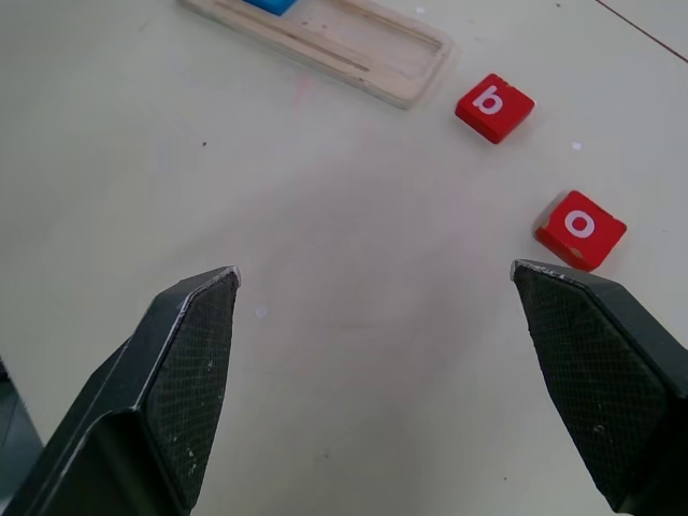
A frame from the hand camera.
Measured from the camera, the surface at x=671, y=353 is 6.1 centimeters away.
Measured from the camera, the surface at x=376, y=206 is 20.2 centimeters away.
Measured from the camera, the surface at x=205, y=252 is 19.0 centimeters away.
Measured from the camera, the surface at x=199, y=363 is 7.4 centimeters away.
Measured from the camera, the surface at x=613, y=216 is 19.2 centimeters away.
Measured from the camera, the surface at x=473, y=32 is 24.1 centimeters away.
